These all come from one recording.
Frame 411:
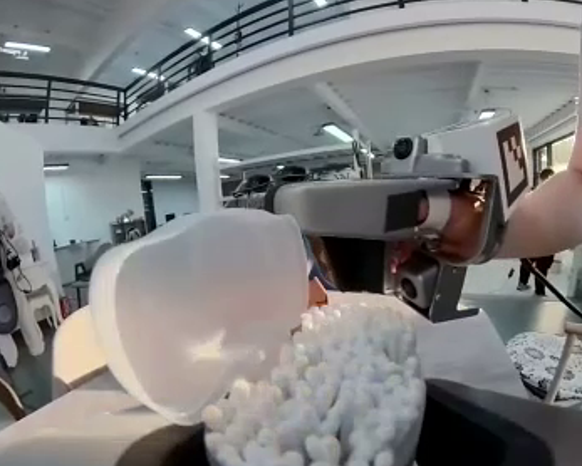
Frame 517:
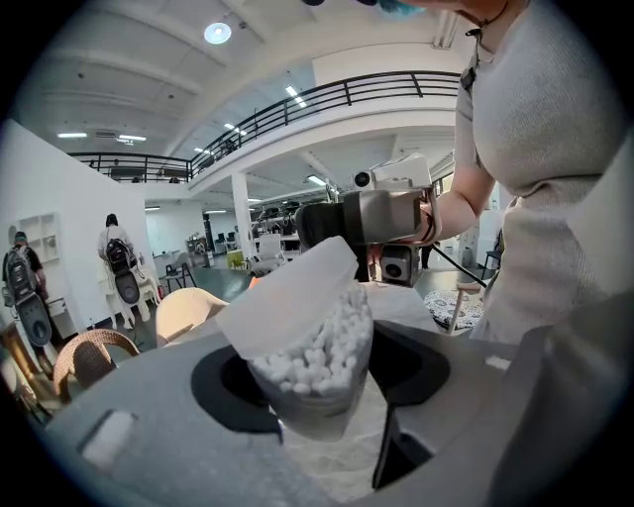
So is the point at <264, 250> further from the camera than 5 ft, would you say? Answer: Yep
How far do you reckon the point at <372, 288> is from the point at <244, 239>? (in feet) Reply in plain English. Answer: 10.8 ft
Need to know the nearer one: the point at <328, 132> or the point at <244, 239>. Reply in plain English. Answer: Going with the point at <328, 132>.
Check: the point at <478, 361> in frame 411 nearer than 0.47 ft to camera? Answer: Nope
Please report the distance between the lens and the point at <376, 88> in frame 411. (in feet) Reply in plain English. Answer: It's roughly 10.6 ft from the lens.
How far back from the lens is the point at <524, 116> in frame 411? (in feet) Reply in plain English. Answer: 10.7 ft from the camera.
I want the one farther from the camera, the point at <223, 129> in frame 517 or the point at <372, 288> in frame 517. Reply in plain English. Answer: Farther: the point at <223, 129> in frame 517
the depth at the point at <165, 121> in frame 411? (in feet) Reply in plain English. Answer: Estimated at 12.1 ft.
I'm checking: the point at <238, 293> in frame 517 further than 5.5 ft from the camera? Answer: Yep
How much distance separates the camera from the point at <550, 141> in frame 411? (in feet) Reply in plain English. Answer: Depth: 11.1 ft.
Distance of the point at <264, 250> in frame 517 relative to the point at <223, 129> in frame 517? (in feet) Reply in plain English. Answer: They're about 21.1 ft apart.
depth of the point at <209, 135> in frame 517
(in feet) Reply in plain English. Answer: I'd say 15.6 ft.
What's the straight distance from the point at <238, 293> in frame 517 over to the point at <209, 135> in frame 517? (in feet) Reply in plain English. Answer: Close to 23.4 ft.
